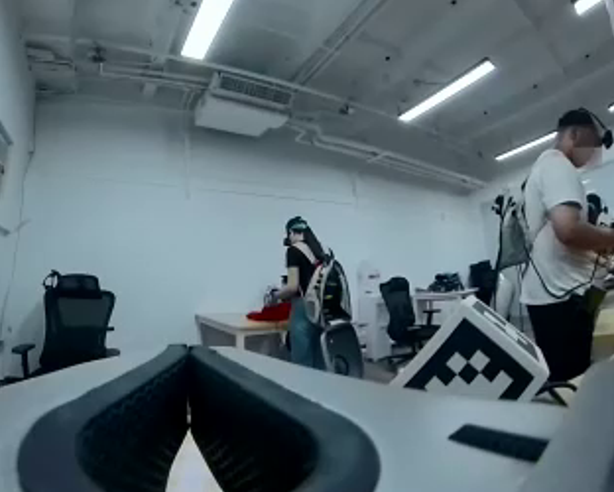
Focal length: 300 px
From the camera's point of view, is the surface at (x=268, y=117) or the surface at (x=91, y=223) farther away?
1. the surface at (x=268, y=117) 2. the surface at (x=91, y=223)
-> 1. the surface at (x=268, y=117)
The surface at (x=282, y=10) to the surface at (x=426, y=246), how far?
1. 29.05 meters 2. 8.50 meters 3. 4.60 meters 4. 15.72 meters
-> 3. 4.60 meters
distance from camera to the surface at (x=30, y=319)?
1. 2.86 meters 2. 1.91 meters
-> 2. 1.91 meters
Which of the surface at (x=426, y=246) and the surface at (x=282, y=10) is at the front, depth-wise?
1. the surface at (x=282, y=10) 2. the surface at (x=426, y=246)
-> 1. the surface at (x=282, y=10)
